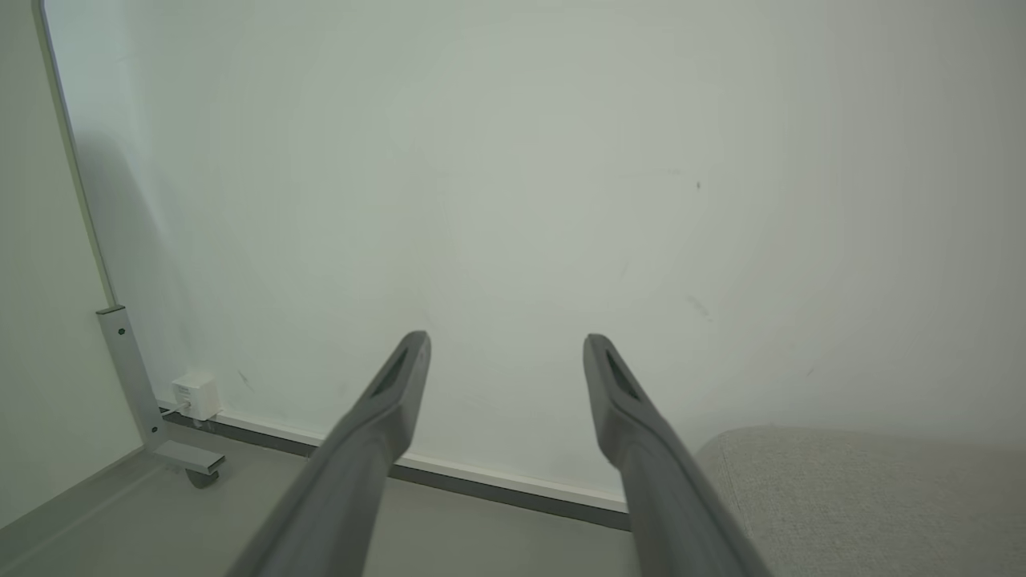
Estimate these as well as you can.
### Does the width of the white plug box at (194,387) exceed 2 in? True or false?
true

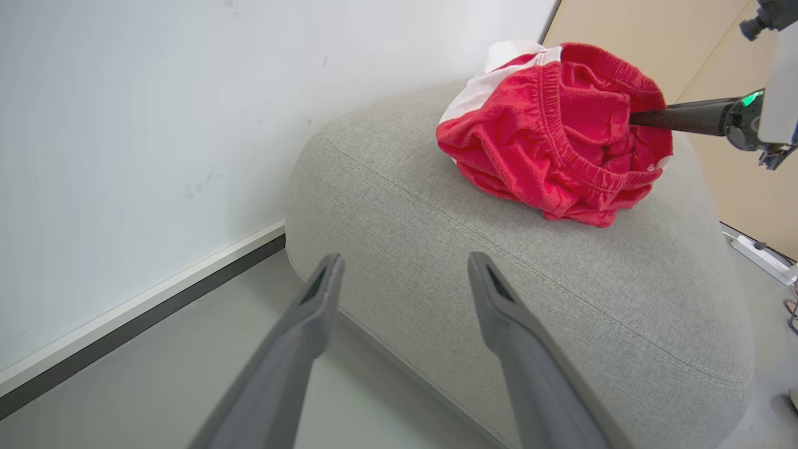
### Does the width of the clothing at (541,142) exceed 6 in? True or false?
true

